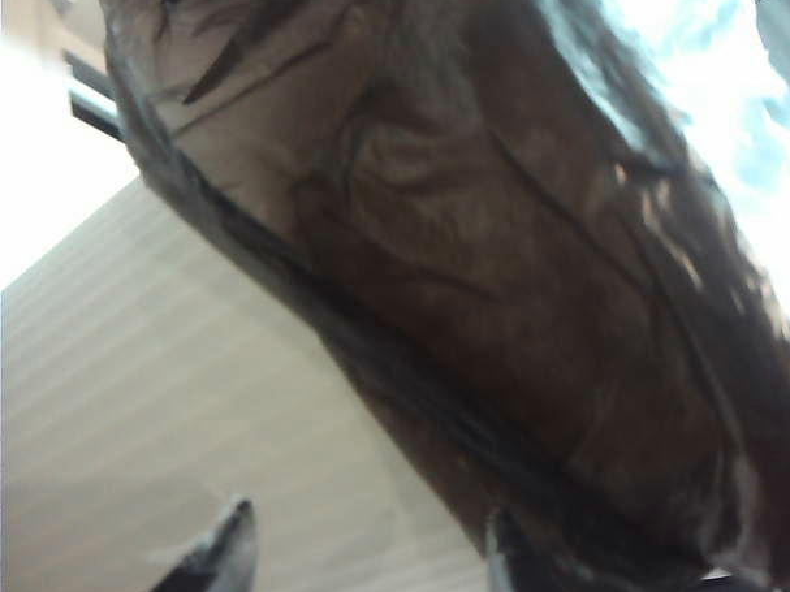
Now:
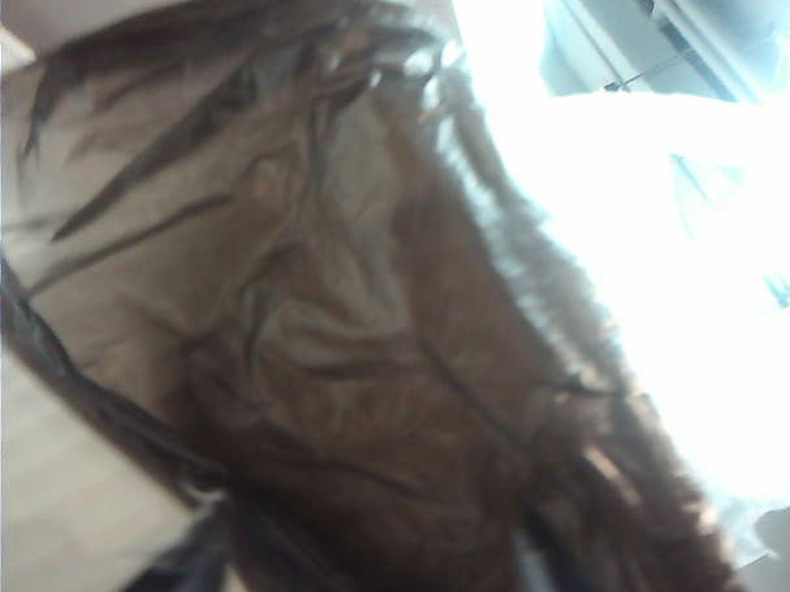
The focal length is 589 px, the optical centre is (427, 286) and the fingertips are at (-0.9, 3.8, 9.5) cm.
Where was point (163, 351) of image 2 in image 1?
[278, 191]
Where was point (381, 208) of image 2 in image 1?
[454, 21]
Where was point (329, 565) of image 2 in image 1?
[423, 371]
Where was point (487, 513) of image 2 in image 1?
[559, 309]
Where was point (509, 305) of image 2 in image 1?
[569, 84]
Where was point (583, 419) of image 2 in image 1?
[643, 199]
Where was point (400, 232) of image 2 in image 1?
[470, 38]
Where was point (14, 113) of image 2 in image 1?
[149, 4]
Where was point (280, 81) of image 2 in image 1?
out of view
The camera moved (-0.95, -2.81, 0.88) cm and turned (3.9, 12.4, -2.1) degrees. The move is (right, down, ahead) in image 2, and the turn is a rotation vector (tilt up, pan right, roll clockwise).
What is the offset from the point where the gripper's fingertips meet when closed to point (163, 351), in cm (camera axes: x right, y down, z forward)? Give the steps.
Same point in image 1: (278, 191)
Lens distortion: small
With the camera's turn undone = (278, 191) rotated by (-3.9, -12.4, 2.1) degrees = (138, 218)
Parallax in y = 218 - 351 = -133 px
Pixels from centre = 218 - 286 = -68 px
Depth = (focal length × move down - pixels from centre × move ahead) / parallax = (589 × (-2.81) - (-68) × 0.88) / (-133) = (-1655.09 - (-59.84)) / (-133) = -1595.25 / (-133) = 12.0 cm
Right of the camera = (x - centre x) × depth / focal length = (163 - 427) × 12.0 / 589 = -5.4 cm
Down from the camera = (y - centre y) × depth / focal length = (351 - 286) × 12.0 / 589 = 1.3 cm
From the fingertips = (right, down, depth) - fingertips = (-5.4, 1.3, 12.0) - (-0.9, 3.8, 9.5) = (-4.5, -2.5, 2.5) cm
Between the fingers? no
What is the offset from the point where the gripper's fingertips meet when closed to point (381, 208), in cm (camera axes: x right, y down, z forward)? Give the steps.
Same point in image 1: (454, 21)
Lens distortion: small
With the camera's turn undone = (454, 21) rotated by (-3.9, -12.4, 2.1) degrees = (335, 64)
Parallax in y = 64 - 208 = -144 px
Pixels from centre = 64 - 286 = -222 px
Depth = (focal length × move down - pixels from centre × move ahead) / parallax = (589 × (-2.81) - (-222) × 0.88) / (-144) = (-1655.09 - (-195.36)) / (-144) = -1459.73 / (-144) = 10.1 cm
Right of the camera = (x - centre x) × depth / focal length = (381 - 427) × 10.1 / 589 = -0.8 cm
Down from the camera = (y - centre y) × depth / focal length = (208 - 286) × 10.1 / 589 = -1.3 cm
From the fingertips = (right, down, depth) - fingertips = (-0.8, -1.3, 10.1) - (-0.9, 3.8, 9.5) = (0.1, -5.1, 0.6) cm
Between the fingers? no
